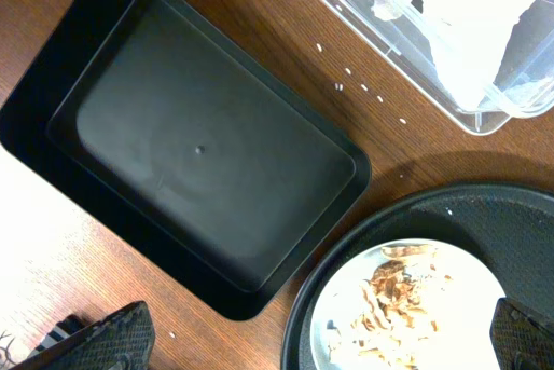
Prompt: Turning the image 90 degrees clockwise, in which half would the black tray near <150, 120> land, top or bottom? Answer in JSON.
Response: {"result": "top"}

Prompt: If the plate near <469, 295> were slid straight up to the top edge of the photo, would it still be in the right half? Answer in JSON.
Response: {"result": "yes"}

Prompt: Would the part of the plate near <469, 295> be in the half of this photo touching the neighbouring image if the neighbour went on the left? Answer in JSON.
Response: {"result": "no"}

